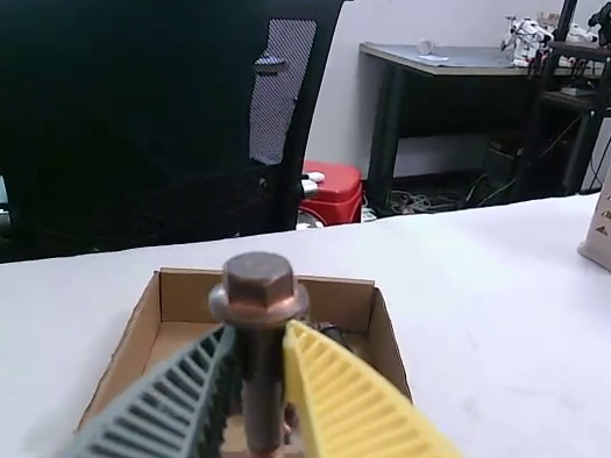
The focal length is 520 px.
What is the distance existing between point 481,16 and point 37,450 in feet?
7.776

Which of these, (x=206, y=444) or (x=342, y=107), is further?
(x=342, y=107)

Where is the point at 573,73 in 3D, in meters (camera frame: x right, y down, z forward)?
(0.924, -0.537, 1.875)

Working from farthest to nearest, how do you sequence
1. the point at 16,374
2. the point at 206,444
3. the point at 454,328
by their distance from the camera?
the point at 454,328 > the point at 16,374 > the point at 206,444

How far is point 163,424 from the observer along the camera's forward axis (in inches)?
3.56

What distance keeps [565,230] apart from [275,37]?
1.487 feet

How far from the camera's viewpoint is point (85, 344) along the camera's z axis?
35.3 centimetres

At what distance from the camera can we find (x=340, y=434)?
0.306 ft

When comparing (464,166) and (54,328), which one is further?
(464,166)

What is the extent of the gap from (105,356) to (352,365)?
28.4cm

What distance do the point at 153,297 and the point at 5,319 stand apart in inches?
4.34

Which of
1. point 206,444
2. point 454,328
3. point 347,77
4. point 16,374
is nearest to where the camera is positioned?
point 206,444

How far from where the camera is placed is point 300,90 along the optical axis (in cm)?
72.9

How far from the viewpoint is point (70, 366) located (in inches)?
13.07

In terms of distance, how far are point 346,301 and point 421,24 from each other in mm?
2029

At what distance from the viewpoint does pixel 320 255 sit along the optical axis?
53.3 centimetres

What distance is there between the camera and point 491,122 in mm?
2296

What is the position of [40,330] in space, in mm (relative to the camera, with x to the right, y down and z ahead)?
(-185, 71, 360)

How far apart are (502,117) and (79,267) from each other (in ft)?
7.175

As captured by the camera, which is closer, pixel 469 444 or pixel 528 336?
pixel 469 444

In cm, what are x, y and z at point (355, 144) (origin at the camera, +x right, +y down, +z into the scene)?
(21.5, -36.4, 228.1)

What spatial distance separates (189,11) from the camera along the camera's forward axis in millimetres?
601

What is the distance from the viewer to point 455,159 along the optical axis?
2.398 meters
